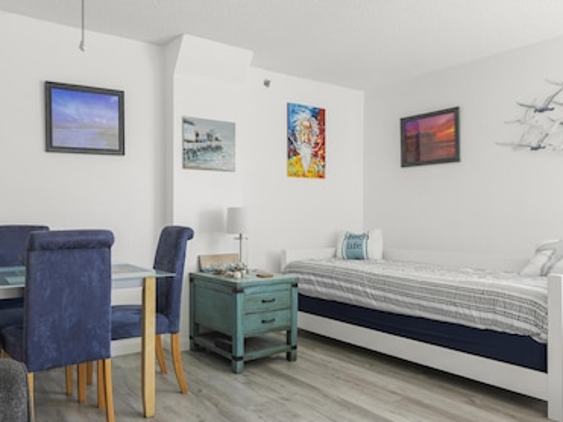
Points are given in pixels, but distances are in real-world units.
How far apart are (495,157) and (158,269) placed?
2973mm

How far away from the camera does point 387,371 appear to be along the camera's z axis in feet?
10.6

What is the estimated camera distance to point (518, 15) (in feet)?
11.3

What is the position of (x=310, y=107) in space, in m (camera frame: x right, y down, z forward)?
(0.25, -1.01, 4.71)

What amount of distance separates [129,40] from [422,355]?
308 cm

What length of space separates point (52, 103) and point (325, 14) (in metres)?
1.95

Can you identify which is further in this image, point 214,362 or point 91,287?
point 214,362

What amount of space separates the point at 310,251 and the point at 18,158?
263cm

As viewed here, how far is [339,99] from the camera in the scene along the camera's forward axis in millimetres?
4996

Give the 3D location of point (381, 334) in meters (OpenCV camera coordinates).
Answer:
(0.69, 0.89, 3.41)

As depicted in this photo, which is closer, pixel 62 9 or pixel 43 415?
pixel 43 415

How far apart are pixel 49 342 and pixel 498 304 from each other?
2.40 meters

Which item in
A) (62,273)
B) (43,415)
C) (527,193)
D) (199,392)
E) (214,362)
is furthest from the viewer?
(527,193)

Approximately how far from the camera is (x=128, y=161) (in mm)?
3453

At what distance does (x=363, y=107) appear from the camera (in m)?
5.24

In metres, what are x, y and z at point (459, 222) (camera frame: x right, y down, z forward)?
(1.54, 0.11, 4.43)

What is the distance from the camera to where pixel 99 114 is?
3.29m

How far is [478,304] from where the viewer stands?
2884 mm

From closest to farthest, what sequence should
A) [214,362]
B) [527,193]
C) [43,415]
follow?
[43,415]
[214,362]
[527,193]

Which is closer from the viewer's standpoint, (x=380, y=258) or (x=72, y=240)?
(x=72, y=240)

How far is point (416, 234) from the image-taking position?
4.74 meters

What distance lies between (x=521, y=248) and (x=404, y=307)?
135 centimetres

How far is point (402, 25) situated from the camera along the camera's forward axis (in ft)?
11.5
